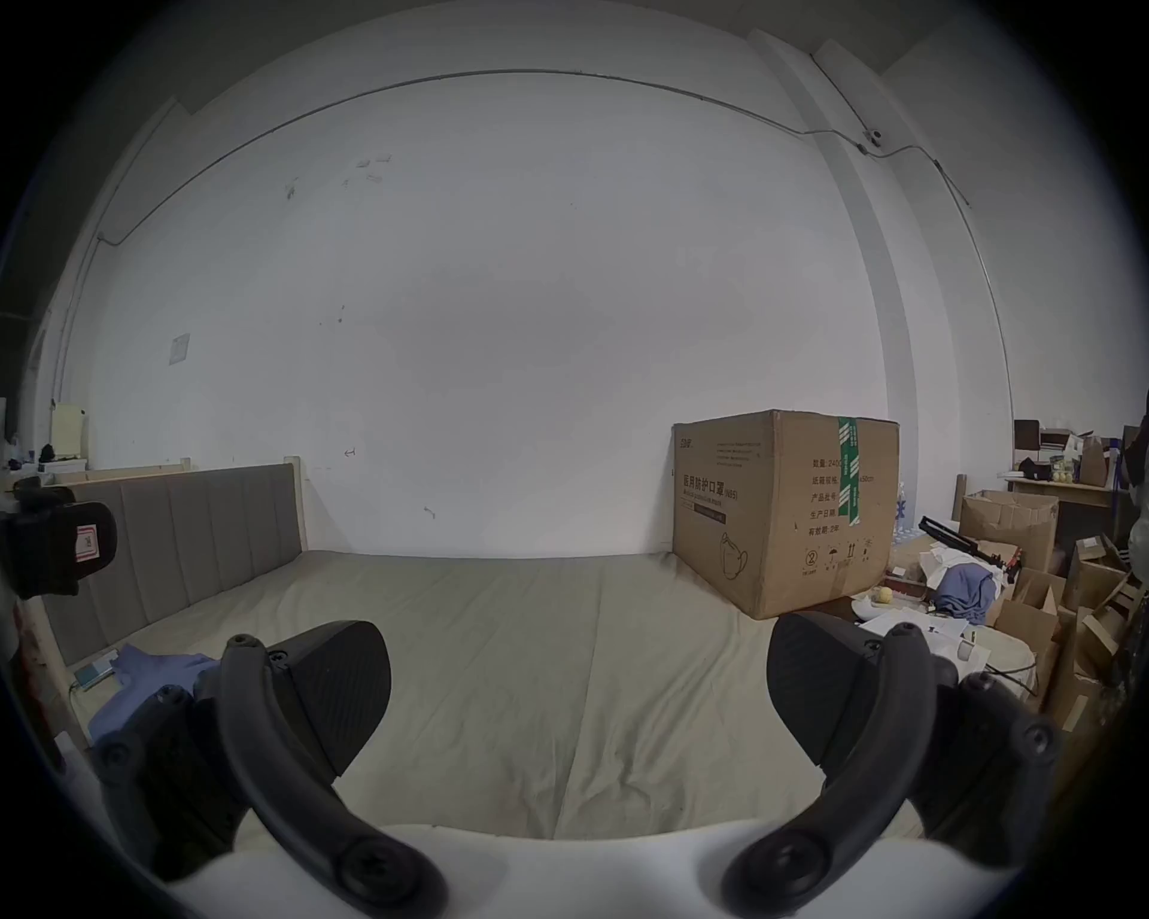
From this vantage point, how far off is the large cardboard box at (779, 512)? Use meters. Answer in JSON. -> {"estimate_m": 0.671}
